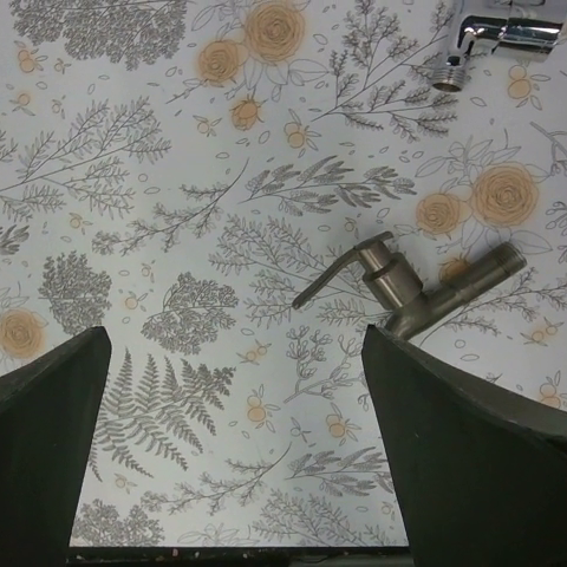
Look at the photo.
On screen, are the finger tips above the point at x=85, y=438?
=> yes
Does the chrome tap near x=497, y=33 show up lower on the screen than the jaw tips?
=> no
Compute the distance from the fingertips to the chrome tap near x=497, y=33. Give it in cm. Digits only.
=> 24.6
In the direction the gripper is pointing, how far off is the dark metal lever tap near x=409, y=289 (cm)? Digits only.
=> 9.4
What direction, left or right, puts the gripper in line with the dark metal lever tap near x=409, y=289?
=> right
